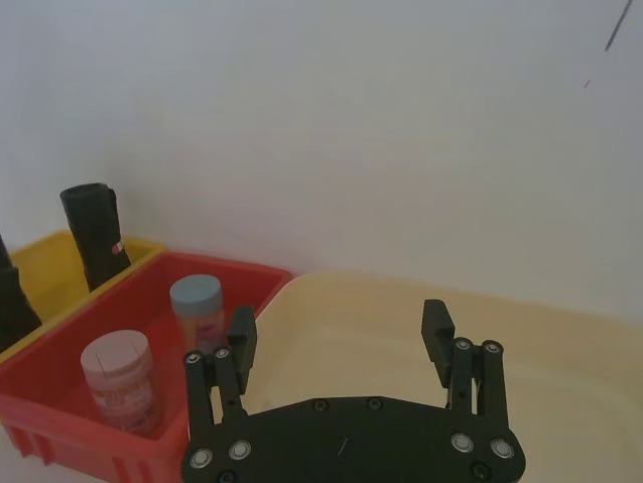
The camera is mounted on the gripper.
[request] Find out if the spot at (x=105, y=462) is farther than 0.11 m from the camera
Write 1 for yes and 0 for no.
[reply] 1
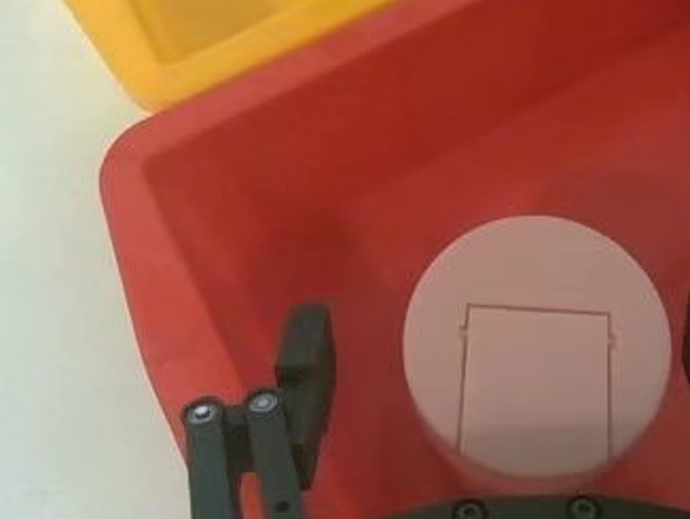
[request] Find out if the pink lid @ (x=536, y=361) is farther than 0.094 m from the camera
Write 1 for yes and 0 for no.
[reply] 1
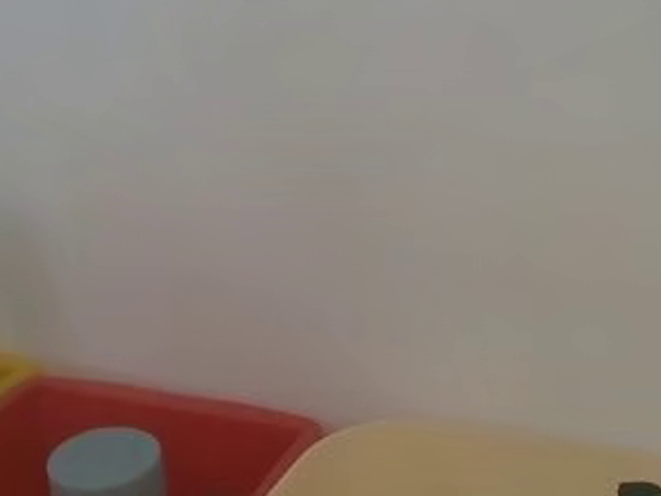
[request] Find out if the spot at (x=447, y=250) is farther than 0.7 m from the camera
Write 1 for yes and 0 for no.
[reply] 0
